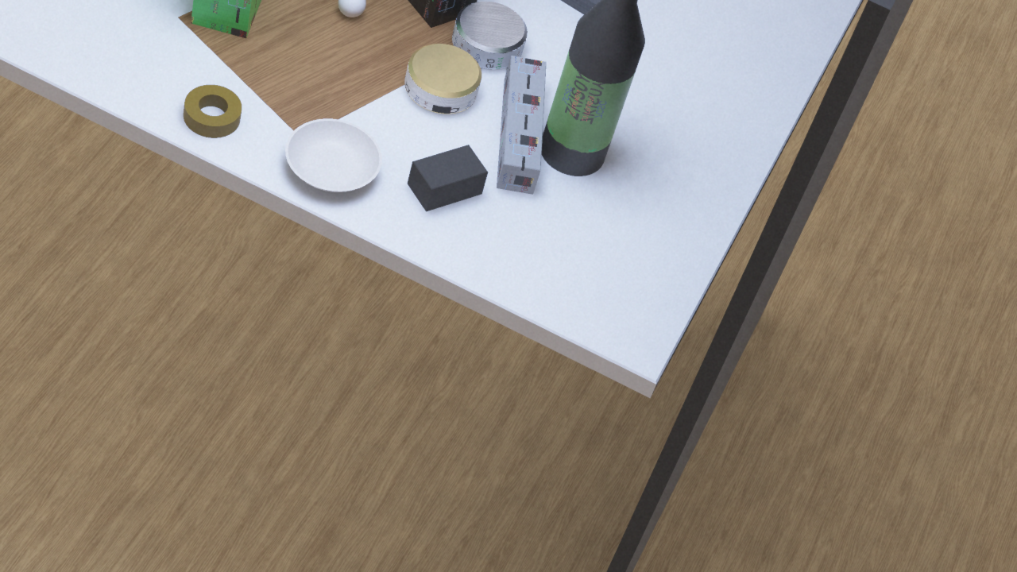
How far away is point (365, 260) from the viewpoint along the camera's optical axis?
10.844ft

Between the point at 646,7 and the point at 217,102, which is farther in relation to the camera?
the point at 646,7

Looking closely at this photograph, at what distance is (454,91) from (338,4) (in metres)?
0.191

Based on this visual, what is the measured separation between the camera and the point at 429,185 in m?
2.150

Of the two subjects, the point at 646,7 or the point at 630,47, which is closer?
the point at 630,47

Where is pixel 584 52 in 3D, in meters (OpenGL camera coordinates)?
(0.080, 0.248, -2.120)

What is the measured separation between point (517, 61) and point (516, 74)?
21mm

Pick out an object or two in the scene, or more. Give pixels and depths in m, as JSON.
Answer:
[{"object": "can", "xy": [442, 79], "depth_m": 2.258}]

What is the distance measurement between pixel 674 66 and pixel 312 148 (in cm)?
47.5

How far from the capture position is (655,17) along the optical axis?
2.447m

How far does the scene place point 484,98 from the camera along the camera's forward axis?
2.302 metres

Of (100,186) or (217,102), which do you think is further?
(100,186)

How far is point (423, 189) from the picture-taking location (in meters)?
2.163

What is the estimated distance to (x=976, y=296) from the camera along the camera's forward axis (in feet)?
11.578

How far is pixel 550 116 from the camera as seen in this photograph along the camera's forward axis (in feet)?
7.307

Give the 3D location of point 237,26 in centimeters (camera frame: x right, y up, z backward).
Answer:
(-30.8, 29.5, -227.3)

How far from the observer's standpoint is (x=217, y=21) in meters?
2.273

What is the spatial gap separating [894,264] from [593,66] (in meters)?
1.546
